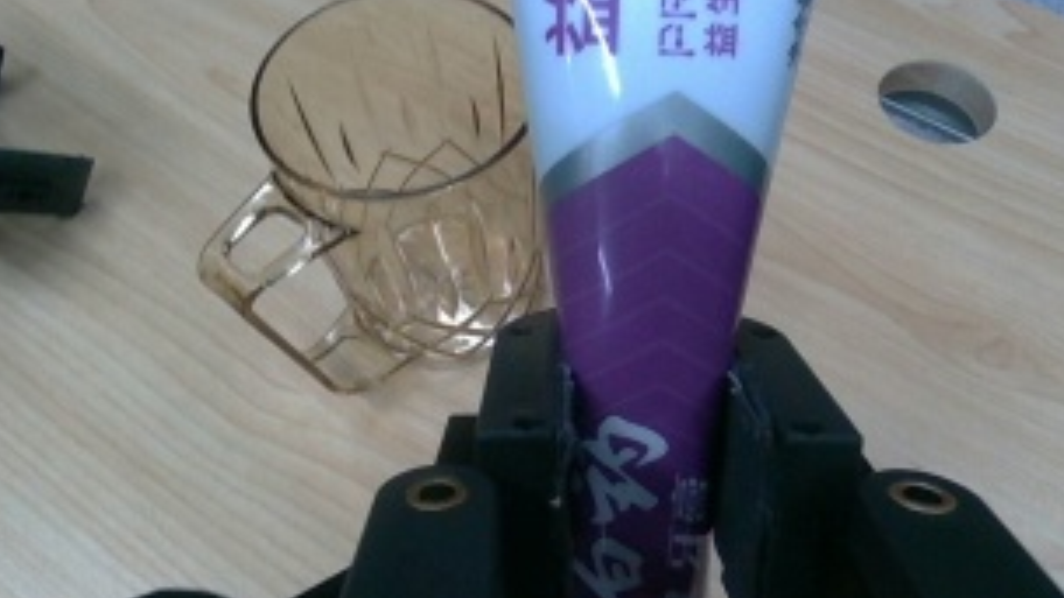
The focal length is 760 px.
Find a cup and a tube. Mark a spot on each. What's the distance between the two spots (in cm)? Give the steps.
Cup: at (393, 197), depth ≈ 18.0 cm
Tube: at (659, 5), depth ≈ 7.1 cm
Gap across the image ≈ 4.9 cm
Depth gap = 18.0 - 7.1 = 10.9 cm
Distance = sqrt(gap across the image^2 + depth gap^2) = sqrt(4.9^2 + 10.9^2) = 12.0 cm
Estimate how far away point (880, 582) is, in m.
0.066
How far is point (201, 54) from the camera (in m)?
0.354
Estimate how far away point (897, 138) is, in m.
0.319
